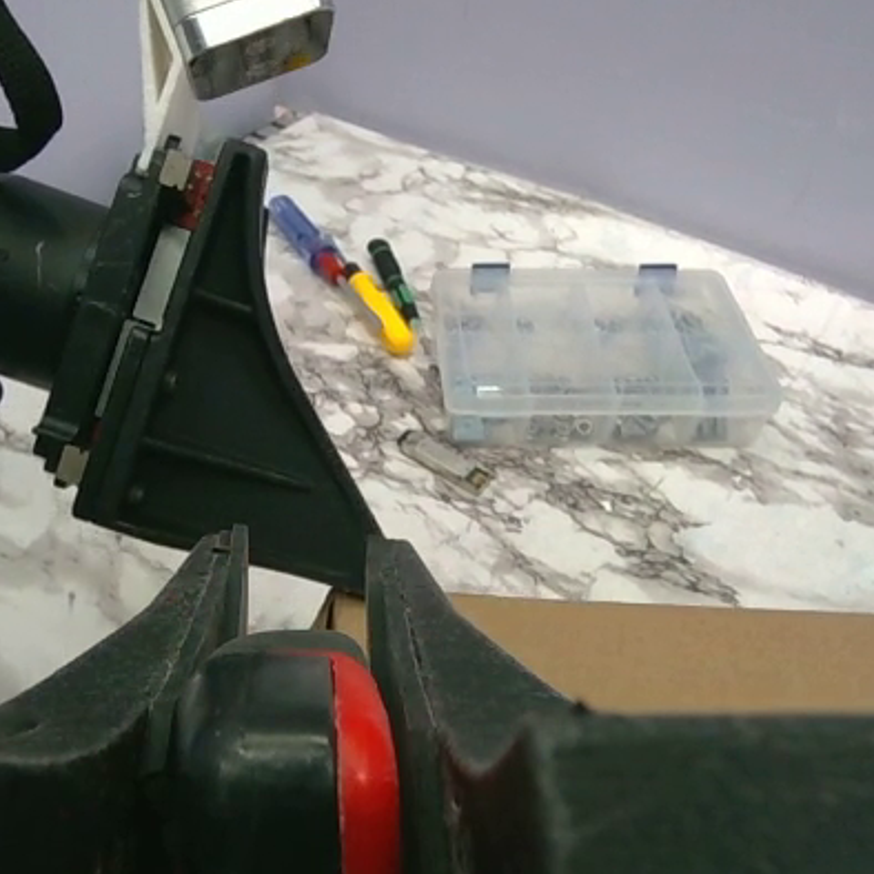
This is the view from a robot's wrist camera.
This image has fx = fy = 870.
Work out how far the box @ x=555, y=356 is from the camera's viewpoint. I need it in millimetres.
About 533 mm.

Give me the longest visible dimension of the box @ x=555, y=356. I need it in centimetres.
It's about 20.2 cm long.

